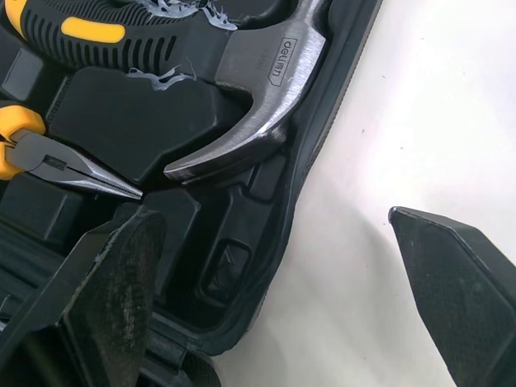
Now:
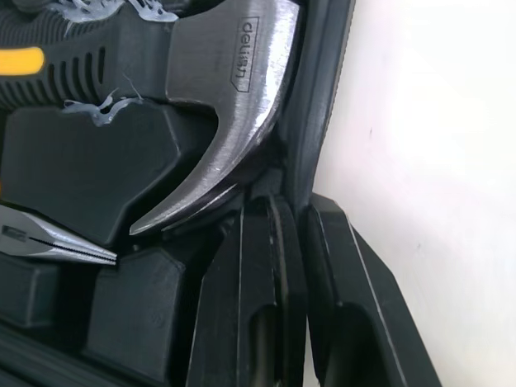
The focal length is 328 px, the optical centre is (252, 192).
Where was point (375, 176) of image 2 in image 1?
[373, 169]
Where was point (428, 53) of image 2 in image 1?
[434, 80]
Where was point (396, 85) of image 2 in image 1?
[404, 100]
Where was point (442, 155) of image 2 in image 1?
[430, 162]
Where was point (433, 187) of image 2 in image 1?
[418, 186]
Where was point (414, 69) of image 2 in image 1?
[421, 91]
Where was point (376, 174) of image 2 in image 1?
[374, 168]
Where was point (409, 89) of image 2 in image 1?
[413, 105]
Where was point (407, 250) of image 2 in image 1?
[388, 231]
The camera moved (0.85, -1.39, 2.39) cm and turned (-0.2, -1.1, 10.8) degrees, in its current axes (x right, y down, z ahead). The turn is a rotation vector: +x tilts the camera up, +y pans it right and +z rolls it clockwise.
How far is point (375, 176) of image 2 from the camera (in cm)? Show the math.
In image 1: (373, 169)
Lens distortion: small
Without the rotation = (373, 169) rotated by (0.2, 1.1, -10.8) degrees = (374, 145)
Disparity in y = 145 - 176 = -31 px
Pixels from centre = 145 - 192 = -47 px
Depth = (focal length × move down - pixels from centre × move ahead) / disparity = (328 × (-1.39) - (-47) × 2.39) / (-31) = (-455.92 - (-112.33)) / (-31) = -343.59 / (-31) = 11.1 cm
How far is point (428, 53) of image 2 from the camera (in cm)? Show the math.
In image 1: (434, 80)
Lens distortion: small
Without the rotation = (434, 80) rotated by (0.2, 1.1, -10.8) degrees = (418, 44)
Disparity in x = 418 - 428 = -10 px
Pixels from centre = 418 - 252 = 166 px
Depth = (focal length × move right - pixels from centre × move ahead) / disparity = (328 × 0.85 - 166 × 2.39) / (-10) = (278.8 - 396.74) / (-10) = -117.94 / (-10) = 11.8 cm
